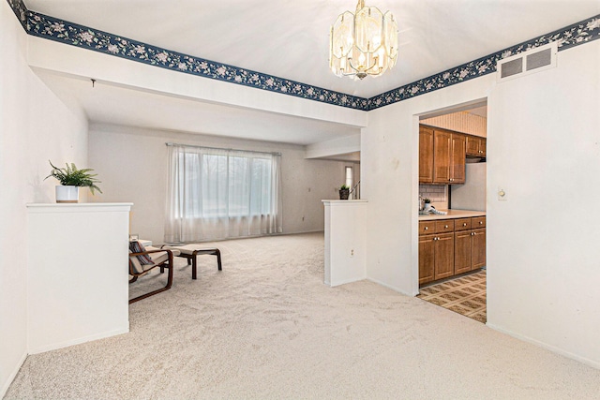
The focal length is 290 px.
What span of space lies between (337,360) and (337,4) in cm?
249

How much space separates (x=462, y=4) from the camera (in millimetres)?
1947

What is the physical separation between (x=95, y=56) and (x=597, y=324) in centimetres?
429

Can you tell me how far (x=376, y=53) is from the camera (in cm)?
164

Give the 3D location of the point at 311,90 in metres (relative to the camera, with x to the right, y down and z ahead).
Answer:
(0.14, -1.32, 3.52)

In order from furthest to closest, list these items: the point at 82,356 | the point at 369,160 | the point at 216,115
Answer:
the point at 216,115, the point at 369,160, the point at 82,356

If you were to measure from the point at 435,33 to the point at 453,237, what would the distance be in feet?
8.81

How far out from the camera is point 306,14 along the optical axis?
208 cm

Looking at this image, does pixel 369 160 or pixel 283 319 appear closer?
pixel 283 319

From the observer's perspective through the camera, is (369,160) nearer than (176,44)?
No

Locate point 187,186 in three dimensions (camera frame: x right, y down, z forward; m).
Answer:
(-2.56, -0.30, 6.70)

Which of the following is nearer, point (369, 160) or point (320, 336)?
point (320, 336)

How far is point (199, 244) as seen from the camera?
6.70 metres

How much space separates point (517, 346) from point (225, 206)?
240 inches

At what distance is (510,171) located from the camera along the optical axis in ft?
8.36

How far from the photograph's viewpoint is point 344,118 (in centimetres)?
385

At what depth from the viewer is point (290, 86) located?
3.35 metres

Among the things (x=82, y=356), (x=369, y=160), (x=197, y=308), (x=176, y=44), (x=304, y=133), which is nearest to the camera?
(x=82, y=356)

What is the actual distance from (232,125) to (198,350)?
14.4ft

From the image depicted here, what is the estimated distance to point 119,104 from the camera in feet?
14.6

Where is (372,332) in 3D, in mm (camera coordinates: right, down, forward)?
(632, 1150, 2549)

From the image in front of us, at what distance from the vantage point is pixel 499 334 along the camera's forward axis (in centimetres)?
256

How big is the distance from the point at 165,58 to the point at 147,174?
14.1 feet
